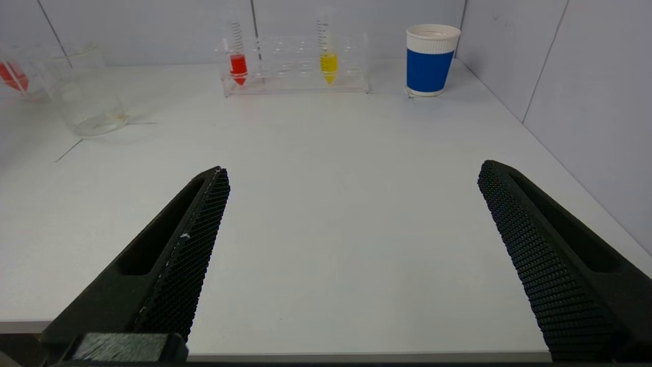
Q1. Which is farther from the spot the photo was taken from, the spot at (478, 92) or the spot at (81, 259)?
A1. spot at (478, 92)

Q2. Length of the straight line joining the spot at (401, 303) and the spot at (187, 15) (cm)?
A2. 65.3

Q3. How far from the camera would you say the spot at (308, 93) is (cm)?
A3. 54.7

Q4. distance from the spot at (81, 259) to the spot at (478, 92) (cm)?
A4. 56.4

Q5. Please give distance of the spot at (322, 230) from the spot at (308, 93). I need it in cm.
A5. 31.2

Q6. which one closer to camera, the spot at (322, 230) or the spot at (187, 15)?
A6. spot at (322, 230)

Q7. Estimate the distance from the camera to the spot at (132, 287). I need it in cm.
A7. 7.4

